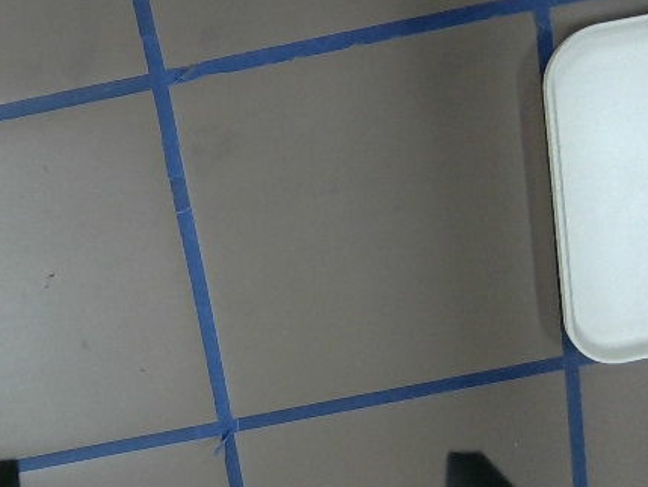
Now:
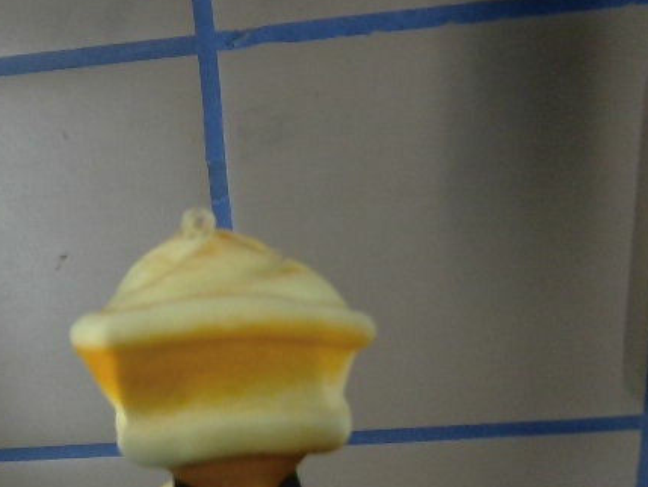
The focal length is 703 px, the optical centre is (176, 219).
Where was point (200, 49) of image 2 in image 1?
[153, 84]
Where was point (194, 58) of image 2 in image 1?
[149, 92]
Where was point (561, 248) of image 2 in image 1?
[471, 221]
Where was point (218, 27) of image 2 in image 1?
[167, 66]
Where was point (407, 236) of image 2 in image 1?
[344, 225]
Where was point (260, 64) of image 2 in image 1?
[205, 92]
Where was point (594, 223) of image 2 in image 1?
[494, 197]
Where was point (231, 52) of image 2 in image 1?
[180, 85]
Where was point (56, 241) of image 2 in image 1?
[44, 262]
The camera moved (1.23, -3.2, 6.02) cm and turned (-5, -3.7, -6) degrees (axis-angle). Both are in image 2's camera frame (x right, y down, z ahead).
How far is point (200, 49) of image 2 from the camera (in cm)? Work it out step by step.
Match in image 1: (153, 84)
Lens distortion: small
Corrected for the turn = (153, 84) rotated by (5, 3.7, 6) degrees = (216, 20)
Parallax in y = 20 - 49 = -29 px
Pixels from centre = 20 - 219 = -199 px
Depth = (focal length * move down - pixels from centre * move ahead) / parallax = (703 * (-3.2) - (-199) * 6.02) / (-29) = (-2249.6 - (-1197.98)) / (-29) = -1051.62 / (-29) = 36.3 cm
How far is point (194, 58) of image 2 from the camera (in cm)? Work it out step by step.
Match in image 1: (149, 92)
Lens distortion: small
Corrected for the turn = (149, 92) rotated by (5, 3.7, 6) degrees = (211, 28)
Parallax in y = 28 - 58 = -30 px
Pixels from centre = 28 - 219 = -191 px
Depth = (focal length * move down - pixels from centre * move ahead) / parallax = (703 * (-3.2) - (-191) * 6.02) / (-30) = (-2249.6 - (-1149.82)) / (-30) = -1099.78 / (-30) = 36.7 cm
